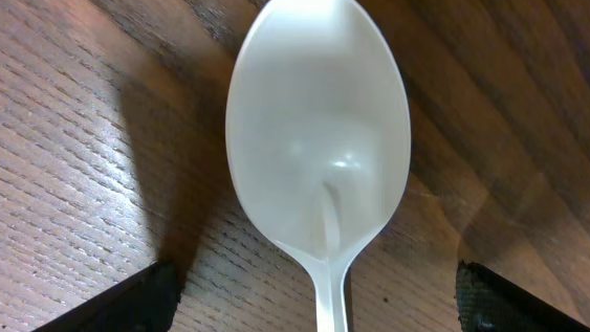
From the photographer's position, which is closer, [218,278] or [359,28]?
[359,28]

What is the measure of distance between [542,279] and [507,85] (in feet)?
0.220

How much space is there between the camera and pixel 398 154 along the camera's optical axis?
7.8 centimetres

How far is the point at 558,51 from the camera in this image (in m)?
0.072

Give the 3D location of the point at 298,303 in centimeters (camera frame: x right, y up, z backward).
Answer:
(0.1, -4.1, -10.3)

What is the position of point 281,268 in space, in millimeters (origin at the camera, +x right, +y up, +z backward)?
(-4, -29, -98)

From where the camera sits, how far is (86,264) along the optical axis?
3.74 inches

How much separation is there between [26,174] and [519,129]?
118 mm

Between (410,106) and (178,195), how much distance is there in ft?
0.196

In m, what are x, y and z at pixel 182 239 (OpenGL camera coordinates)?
(-0.030, -0.019, -0.092)

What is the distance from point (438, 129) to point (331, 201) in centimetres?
3.1

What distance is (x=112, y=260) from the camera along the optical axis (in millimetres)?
95

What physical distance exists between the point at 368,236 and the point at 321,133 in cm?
2.9

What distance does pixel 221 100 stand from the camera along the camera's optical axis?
75 millimetres

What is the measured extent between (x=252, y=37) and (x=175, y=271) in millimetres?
67

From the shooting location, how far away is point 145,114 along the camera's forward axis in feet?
0.252

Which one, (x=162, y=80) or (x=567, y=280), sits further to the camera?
(x=567, y=280)

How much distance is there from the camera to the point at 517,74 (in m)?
0.074

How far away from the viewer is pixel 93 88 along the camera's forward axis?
0.074m

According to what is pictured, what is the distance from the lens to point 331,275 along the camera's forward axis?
0.290 ft
